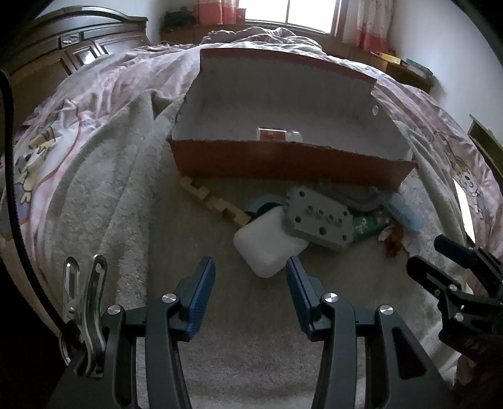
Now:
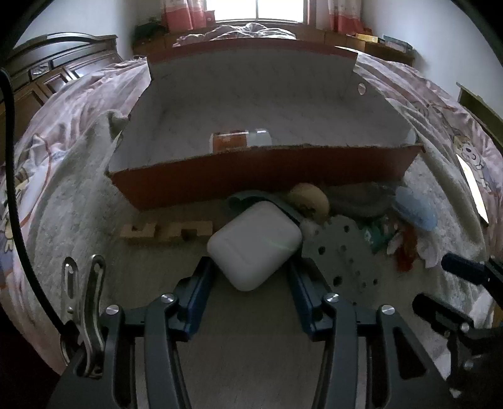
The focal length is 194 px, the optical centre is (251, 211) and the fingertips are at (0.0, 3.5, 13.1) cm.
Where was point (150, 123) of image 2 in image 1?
[196, 109]
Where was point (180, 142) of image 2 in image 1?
[222, 129]
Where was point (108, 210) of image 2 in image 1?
[155, 172]
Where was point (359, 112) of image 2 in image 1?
[369, 129]
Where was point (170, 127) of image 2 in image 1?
[212, 116]
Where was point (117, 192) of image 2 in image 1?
[165, 159]
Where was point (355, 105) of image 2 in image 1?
[367, 124]
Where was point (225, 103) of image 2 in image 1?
[259, 104]
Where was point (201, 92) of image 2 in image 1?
[241, 90]
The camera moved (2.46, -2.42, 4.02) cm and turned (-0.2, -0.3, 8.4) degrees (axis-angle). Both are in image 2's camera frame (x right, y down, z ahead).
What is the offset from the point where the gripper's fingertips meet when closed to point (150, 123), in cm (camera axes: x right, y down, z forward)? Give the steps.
Match in image 1: (196, 109)
Lens distortion: too large to triangulate
Depth ≈ 18.4 cm
Right of the camera ≈ -11.7 cm
Down from the camera ≈ -10.1 cm
Offset = (right, down, depth) - fingertips = (-11.7, -10.1, 18.4) - (0.0, 3.5, 13.1) = (-11.7, -13.6, 5.3) cm
Between the fingers? no
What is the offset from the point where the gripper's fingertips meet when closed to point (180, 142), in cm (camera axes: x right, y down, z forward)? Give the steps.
Match in image 1: (222, 129)
Lens distortion: too large to triangulate
Depth ≈ 18.7 cm
Right of the camera ≈ -7.6 cm
Down from the camera ≈ -7.4 cm
Offset = (right, down, depth) - fingertips = (-7.6, -7.4, 18.7) - (0.0, 3.5, 13.1) = (-7.6, -10.9, 5.6) cm
Between the fingers? no
